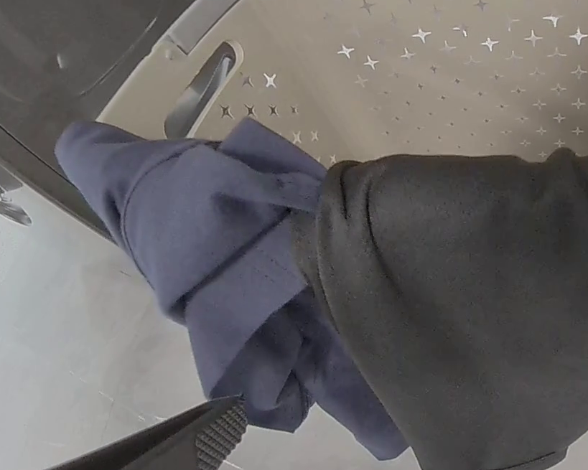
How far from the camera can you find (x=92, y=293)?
0.873m

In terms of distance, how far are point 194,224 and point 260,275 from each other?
27 millimetres

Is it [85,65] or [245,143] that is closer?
[245,143]

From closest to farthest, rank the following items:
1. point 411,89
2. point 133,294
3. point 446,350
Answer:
1. point 446,350
2. point 411,89
3. point 133,294

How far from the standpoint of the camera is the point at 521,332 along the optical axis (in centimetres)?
11.3

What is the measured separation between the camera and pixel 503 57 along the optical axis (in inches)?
10.90

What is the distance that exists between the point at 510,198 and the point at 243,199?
76mm

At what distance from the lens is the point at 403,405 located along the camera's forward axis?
0.549 ft

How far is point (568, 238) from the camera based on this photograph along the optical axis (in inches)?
3.26

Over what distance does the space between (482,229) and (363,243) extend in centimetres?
3.6

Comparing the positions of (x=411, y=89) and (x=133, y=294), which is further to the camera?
(x=133, y=294)

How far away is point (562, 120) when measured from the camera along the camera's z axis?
11.80 inches

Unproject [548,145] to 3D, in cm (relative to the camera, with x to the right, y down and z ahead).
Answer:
(27.3, -10.0, 33.6)

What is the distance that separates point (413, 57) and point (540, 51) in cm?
12.1

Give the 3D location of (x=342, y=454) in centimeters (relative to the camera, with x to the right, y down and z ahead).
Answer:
(4.2, 24.7, 38.8)

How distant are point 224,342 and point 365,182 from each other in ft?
0.263

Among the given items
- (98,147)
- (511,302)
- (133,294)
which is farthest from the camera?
(133,294)

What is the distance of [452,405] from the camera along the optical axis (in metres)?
0.160

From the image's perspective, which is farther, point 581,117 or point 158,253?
point 581,117

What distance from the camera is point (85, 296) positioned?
2.909 feet

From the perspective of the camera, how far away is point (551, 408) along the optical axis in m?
0.154

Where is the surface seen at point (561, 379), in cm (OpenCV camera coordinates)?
(11.5, 6.9, 13.2)

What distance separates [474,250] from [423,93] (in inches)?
12.23
